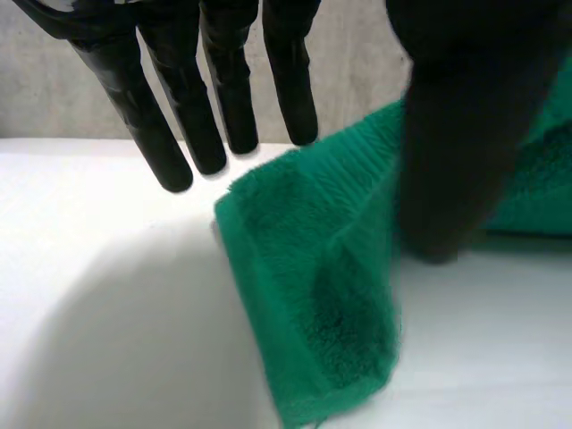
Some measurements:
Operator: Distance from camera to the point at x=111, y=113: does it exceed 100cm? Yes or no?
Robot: No
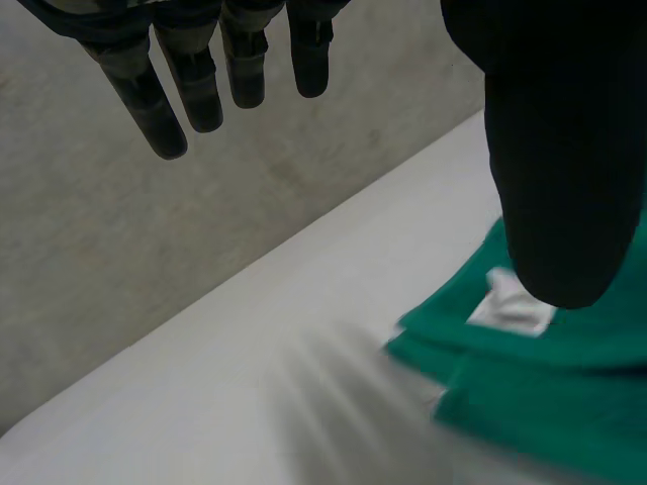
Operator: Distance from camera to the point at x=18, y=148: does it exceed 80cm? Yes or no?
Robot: No
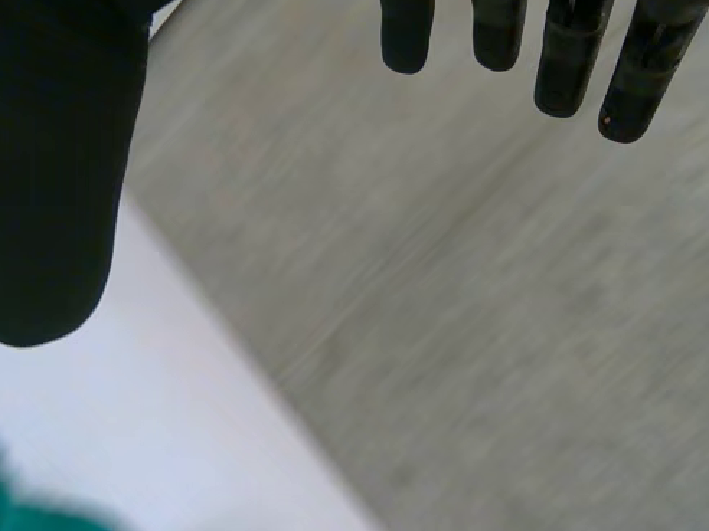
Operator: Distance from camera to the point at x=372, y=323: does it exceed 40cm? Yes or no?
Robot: Yes
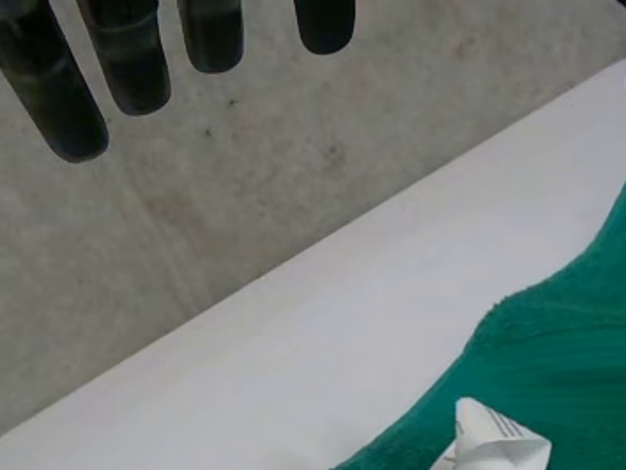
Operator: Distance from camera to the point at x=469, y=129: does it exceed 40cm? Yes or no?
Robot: Yes
